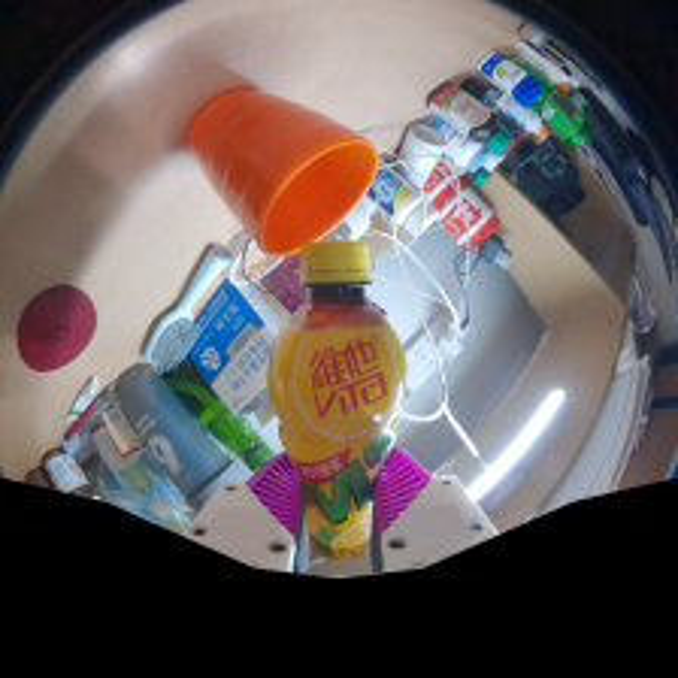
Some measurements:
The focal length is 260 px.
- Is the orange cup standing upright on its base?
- No, the orange cup is lying on its side.
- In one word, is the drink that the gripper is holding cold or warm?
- Unknown
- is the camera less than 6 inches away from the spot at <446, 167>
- no
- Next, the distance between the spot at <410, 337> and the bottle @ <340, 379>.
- about 19.4 inches
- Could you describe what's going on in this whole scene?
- A gripper with magenta ribbed fingers holds a yellow-capped drink bottle over a pale, cluttered surface, seen through a wide fisheye lens. Around it are an orange cup, a dark red round object, a blue and white box, white cables and many small bottles and packages. A bright strip of light shows on the right.
